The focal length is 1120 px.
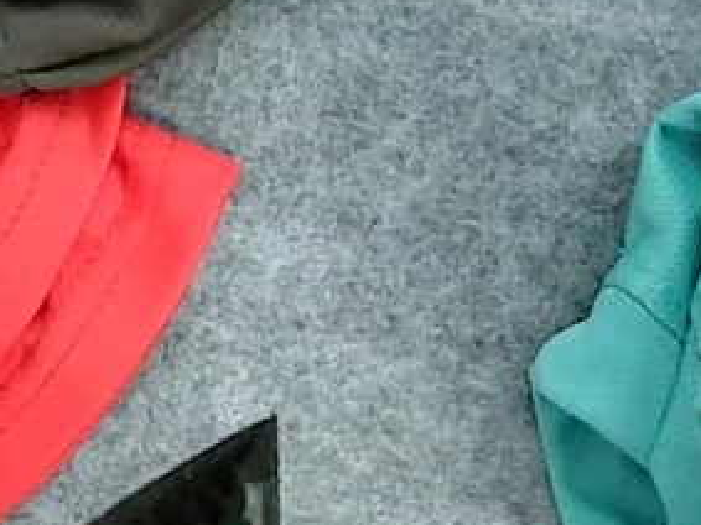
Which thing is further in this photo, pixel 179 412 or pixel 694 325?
pixel 179 412

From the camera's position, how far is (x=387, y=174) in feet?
0.612

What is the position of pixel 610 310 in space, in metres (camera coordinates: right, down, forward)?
(0.040, 0.007, 0.172)

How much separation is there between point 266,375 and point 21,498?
0.159 ft

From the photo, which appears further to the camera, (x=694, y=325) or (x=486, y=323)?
(x=486, y=323)

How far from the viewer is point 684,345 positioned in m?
0.170

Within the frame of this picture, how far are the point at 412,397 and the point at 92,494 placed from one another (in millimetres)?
62

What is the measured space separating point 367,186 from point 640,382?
0.178 ft

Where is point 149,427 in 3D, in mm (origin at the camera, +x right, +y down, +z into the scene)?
(-36, 30, 200)

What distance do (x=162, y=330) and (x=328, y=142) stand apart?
0.043 metres

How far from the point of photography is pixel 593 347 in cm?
17.3

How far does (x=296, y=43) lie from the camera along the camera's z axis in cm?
18.4

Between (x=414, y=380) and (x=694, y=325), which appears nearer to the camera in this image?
(x=694, y=325)

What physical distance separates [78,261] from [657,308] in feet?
0.308

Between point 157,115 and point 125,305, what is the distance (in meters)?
0.033

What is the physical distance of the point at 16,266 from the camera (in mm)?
180

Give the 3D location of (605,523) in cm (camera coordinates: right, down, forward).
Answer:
(4.3, 4.4, 18.7)

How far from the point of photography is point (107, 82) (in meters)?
0.180

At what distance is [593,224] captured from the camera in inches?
7.26

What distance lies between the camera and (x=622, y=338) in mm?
171

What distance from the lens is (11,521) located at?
0.675ft
